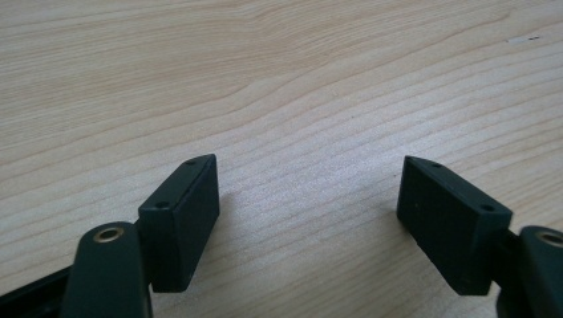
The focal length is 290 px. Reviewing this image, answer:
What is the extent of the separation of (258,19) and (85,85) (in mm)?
99

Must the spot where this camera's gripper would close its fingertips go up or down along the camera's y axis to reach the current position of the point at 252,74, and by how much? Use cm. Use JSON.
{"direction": "up", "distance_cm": 5.1}

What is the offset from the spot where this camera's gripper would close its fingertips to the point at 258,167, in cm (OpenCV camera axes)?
(-1.9, -0.4, 0.9)

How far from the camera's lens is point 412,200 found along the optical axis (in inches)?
3.46

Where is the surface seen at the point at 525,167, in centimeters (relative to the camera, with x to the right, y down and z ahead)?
(10.3, 0.4, 12.0)

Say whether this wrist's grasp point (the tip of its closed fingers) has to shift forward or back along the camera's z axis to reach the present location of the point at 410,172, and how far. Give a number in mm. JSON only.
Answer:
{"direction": "back", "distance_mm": 25}

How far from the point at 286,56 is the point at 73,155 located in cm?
11.1

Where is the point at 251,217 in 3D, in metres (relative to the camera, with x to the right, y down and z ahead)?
(-0.012, 0.023, 0.112)

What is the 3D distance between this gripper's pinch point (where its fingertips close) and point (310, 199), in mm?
9

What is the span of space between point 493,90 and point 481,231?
4.30 inches

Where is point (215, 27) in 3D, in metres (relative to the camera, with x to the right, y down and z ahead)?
(-0.038, -0.076, 0.164)

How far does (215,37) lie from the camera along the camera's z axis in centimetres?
16.0

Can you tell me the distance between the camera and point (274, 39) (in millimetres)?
159

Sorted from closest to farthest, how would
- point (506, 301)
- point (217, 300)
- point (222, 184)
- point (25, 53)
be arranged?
1. point (506, 301)
2. point (217, 300)
3. point (222, 184)
4. point (25, 53)

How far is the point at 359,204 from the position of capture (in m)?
0.12

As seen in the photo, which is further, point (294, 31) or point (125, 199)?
point (294, 31)

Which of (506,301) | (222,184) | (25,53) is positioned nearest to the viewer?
(506,301)

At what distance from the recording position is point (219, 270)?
0.338 feet

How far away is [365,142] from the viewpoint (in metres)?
0.13

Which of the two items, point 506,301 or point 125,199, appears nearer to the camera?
point 506,301

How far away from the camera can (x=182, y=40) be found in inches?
6.26

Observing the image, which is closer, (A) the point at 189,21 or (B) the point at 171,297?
(B) the point at 171,297

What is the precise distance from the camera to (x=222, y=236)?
4.29 inches

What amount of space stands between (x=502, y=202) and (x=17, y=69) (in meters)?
0.23

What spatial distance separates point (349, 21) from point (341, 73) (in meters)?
0.04

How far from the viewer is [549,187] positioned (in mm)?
116

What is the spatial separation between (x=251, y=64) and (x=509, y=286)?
0.14 meters
